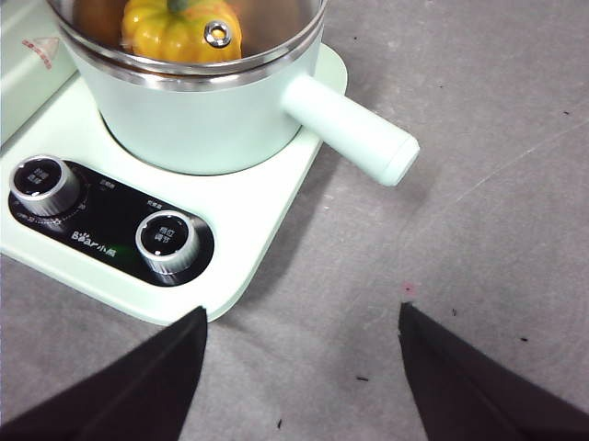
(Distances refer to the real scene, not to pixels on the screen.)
The Euclidean distance from the spot at (244, 299) to the spot at (398, 304) measures 11 cm.
The range from the camera to the spot at (453, 92) is 41 cm.
Seen from the camera, the spot at (398, 304) lies at a depth of 31 cm.
The spot at (253, 399) sits 27 cm from the camera.
